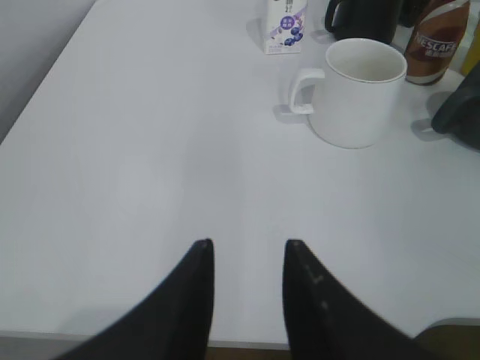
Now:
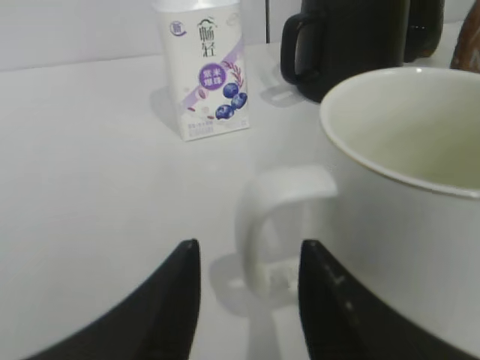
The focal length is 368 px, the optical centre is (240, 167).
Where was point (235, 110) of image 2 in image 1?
[295, 42]
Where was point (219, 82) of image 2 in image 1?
[290, 26]
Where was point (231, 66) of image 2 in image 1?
[298, 18]
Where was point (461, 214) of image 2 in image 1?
[353, 86]
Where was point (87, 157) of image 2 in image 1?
[216, 54]
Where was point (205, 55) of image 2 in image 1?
[286, 11]
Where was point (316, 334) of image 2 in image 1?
on the gripper
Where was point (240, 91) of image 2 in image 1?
[299, 32]
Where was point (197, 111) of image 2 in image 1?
[275, 39]
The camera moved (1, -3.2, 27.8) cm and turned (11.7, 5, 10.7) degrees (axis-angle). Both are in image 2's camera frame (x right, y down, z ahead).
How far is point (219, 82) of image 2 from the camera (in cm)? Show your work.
In image 1: (290, 26)
Lens distortion: small
Without the rotation = (290, 26) rotated by (-11.7, -5, -10.7) degrees = (237, 104)
Shift in y = 104 - 82 = 22 px
Pixels from centre = 104 - 167 = -63 px
Depth = (focal length * move down - pixels from centre * move ahead) / shift = (368 * (-3.2) - (-63) * 27.8) / 22 = (-1177.6 - (-1751.4)) / 22 = 573.8 / 22 = 26.1 cm
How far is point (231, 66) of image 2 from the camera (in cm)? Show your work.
In image 1: (298, 18)
Lens distortion: small
Without the rotation = (298, 18) rotated by (-11.7, -5, -10.7) degrees = (243, 96)
Shift in y = 96 - 66 = 30 px
Pixels from centre = 96 - 167 = -71 px
Depth = (focal length * move down - pixels from centre * move ahead) / shift = (368 * (-3.2) - (-71) * 27.8) / 30 = (-1177.6 - (-1973.8)) / 30 = 796.2 / 30 = 26.5 cm
